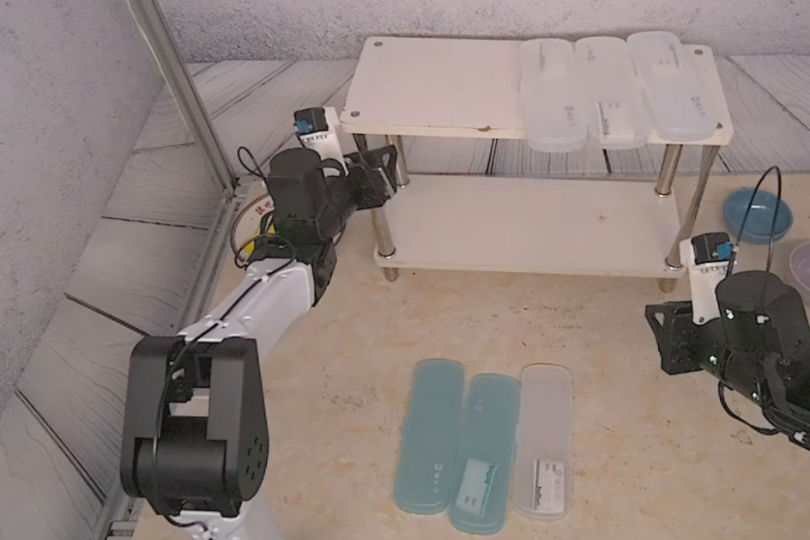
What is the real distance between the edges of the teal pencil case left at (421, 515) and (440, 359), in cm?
22.1
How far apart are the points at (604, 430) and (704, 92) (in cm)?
48.4
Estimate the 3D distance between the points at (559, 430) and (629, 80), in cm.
49.0
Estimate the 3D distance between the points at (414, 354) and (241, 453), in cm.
52.4
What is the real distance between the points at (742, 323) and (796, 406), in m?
0.078
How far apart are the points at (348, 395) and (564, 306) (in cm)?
36.1
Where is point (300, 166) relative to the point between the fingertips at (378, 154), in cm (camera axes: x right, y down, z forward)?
-4.9, 3.5, -20.1
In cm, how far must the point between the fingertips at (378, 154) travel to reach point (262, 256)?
27.4
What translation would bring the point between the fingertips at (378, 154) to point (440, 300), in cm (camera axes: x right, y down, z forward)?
7.5, 22.5, 14.4
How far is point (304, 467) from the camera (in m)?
0.885
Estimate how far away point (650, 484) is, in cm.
86.8
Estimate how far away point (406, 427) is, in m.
0.920
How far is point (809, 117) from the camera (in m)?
1.177
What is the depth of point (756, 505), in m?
0.848
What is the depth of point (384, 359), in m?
1.000
